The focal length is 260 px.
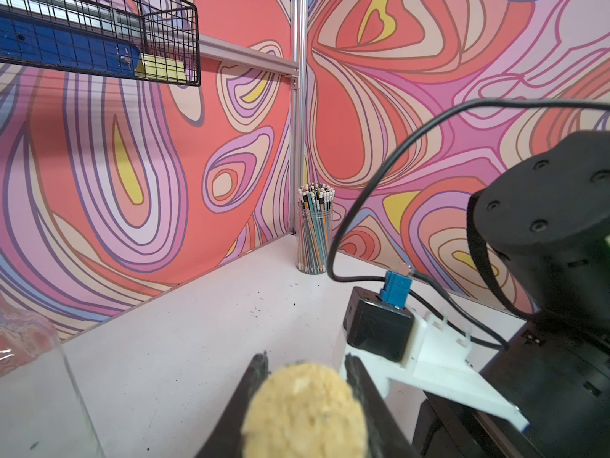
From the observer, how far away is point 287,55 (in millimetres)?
703

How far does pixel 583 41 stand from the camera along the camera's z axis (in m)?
0.40

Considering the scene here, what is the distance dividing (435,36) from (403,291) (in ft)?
1.93

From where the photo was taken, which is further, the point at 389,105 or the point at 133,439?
the point at 389,105

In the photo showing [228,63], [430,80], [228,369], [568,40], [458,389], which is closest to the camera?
[458,389]

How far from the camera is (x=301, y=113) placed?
0.76m

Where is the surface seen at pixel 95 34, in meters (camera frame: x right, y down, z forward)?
(-0.226, -0.196, 0.270)

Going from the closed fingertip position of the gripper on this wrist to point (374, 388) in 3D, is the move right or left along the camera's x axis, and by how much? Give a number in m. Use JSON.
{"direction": "right", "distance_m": 0.021}

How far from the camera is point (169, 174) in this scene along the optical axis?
20.85 inches

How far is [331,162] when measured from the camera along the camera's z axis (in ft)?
2.45

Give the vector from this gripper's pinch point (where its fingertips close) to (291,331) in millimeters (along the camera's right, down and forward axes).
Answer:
(-22, 117, 350)

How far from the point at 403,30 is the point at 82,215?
71.3 cm

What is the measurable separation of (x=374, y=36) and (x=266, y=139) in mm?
350

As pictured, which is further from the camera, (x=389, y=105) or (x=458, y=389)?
(x=389, y=105)

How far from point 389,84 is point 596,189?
57.3cm

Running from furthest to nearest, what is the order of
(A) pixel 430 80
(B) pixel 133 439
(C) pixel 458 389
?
(A) pixel 430 80, (B) pixel 133 439, (C) pixel 458 389

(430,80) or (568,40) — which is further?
(430,80)

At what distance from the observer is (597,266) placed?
0.12 metres

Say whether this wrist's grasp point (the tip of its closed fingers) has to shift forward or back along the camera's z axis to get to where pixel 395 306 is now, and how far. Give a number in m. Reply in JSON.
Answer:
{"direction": "forward", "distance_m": 0.048}

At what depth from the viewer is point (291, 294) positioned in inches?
21.26

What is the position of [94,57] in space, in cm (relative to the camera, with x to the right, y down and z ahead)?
(-22.9, -17.5, 27.4)

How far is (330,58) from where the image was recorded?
668 millimetres

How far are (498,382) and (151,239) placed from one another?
0.57m

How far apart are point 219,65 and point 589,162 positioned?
63.1cm

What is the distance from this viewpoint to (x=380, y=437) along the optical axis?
0.06m

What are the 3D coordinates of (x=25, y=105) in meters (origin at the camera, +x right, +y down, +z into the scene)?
(-0.393, -0.162, 0.353)

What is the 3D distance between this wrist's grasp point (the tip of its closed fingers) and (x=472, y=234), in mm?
129
